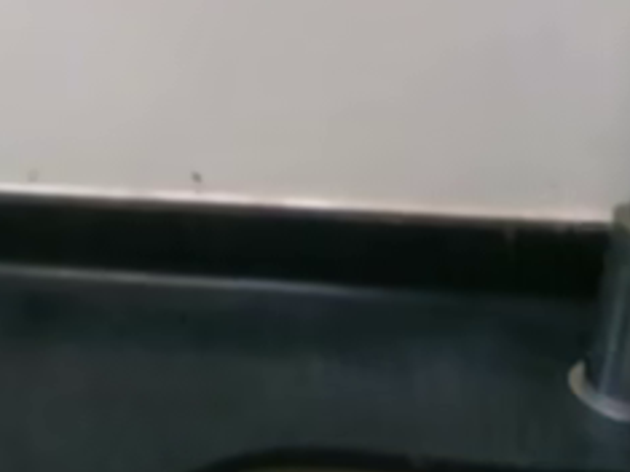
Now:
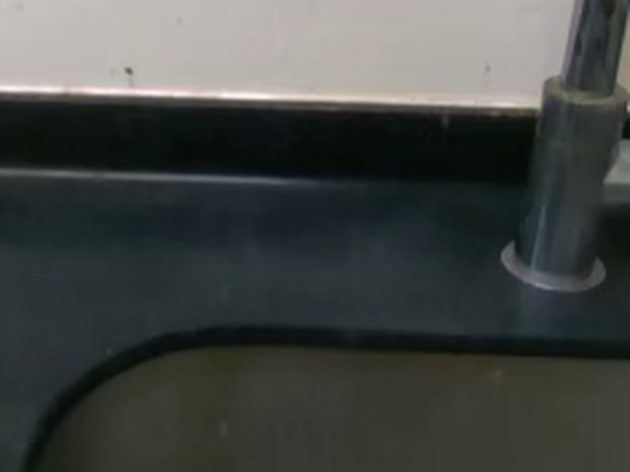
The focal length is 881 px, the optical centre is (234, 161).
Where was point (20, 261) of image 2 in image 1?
[88, 371]
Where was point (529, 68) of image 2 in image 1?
[598, 184]
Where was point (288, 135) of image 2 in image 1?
[352, 244]
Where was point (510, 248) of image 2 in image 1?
[578, 370]
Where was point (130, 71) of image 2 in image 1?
[197, 176]
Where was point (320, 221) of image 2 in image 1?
[384, 335]
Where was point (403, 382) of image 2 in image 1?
out of view
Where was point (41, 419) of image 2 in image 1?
out of view
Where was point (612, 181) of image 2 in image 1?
out of view
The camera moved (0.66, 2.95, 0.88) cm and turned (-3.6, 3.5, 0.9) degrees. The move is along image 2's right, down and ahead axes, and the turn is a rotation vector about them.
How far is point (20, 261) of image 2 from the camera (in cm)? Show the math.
In image 1: (88, 371)
Lens distortion: small
Without the rotation = (88, 371) rotated by (3.6, -3.5, -0.9) degrees = (37, 318)
Shift in y = 318 - 261 = 57 px
Pixels from centre = 318 - 161 = 157 px
Depth = (focal length * move down - pixels from centre * move ahead) / shift = (881 * 2.95 - 157 * 0.88) / 57 = (2598.95 - 138.16) / 57 = 2460.79 / 57 = 43.2 cm
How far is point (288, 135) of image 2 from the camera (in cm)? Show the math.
In image 1: (352, 244)
Lens distortion: small
Without the rotation = (352, 244) rotated by (3.6, -3.5, -0.9) degrees = (298, 187)
Shift in y = 187 - 135 = 52 px
Pixels from centre = 187 - 161 = 26 px
Depth = (focal length * move down - pixels from centre * move ahead) / shift = (881 * 2.95 - 26 * 0.88) / 52 = (2598.95 - 22.88) / 52 = 2576.07 / 52 = 49.5 cm
